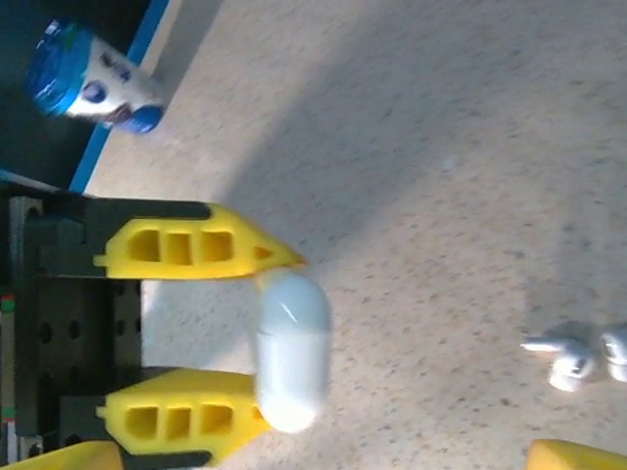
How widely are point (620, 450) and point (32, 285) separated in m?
0.238

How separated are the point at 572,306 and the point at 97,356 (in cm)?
21.0

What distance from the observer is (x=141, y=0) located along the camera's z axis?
2.231 ft

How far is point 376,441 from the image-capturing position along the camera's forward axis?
29.4cm

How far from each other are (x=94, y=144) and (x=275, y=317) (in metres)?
0.634

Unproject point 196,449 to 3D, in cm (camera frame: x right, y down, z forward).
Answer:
(-3.8, 6.9, 16.6)

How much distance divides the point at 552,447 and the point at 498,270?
202 mm

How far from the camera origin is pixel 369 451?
0.966ft

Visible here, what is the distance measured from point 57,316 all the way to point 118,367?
42mm

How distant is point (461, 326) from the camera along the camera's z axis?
27.9cm

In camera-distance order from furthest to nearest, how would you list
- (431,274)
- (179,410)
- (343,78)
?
(343,78), (431,274), (179,410)

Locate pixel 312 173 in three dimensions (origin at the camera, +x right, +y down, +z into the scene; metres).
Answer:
(-0.001, -0.044, 0.388)

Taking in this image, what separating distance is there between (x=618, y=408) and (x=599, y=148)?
0.123 meters

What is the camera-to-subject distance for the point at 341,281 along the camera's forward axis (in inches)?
13.48

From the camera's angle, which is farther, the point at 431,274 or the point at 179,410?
the point at 431,274

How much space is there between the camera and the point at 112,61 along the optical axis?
0.523 m

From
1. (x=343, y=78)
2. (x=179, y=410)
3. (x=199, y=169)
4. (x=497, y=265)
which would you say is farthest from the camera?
(x=199, y=169)

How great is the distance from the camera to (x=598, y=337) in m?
0.234

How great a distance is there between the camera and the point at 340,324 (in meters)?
0.334

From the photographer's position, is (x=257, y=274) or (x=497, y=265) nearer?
(x=257, y=274)

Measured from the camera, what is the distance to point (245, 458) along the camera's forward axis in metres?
0.357

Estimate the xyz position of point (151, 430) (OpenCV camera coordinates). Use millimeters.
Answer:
(-53, 63, 165)
